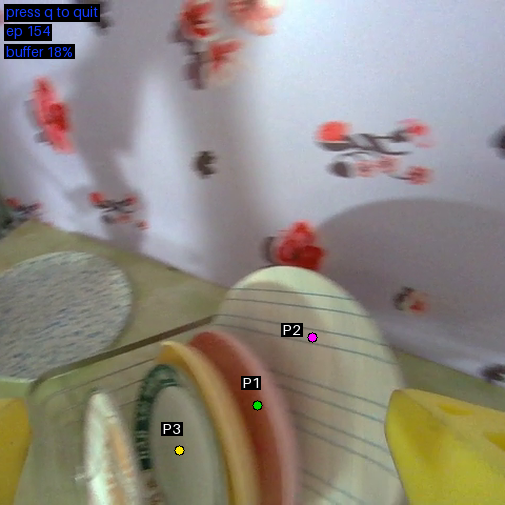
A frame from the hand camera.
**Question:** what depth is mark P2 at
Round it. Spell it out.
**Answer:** Thirty-seven centimetres.

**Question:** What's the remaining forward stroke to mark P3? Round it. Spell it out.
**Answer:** Twenty-one centimetres.

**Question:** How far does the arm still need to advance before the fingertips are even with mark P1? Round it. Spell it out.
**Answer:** Seventeen centimetres.

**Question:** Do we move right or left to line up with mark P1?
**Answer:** Right.

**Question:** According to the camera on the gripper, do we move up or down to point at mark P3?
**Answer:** Down.

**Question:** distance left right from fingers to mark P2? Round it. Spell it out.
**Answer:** Ten centimetres to the right.

